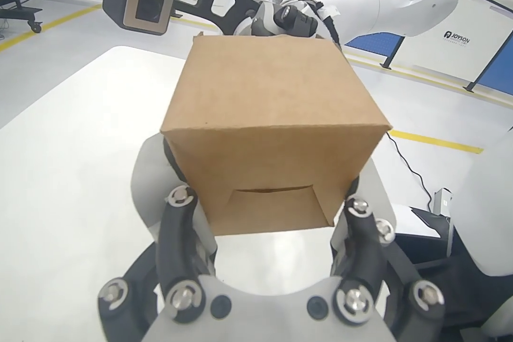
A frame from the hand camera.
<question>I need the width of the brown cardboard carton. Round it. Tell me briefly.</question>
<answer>A gripper closing on the brown cardboard carton needs an opening of about 8 cm.</answer>
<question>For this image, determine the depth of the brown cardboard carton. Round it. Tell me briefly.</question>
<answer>Measured from the camera, the brown cardboard carton is 9 cm away.</answer>
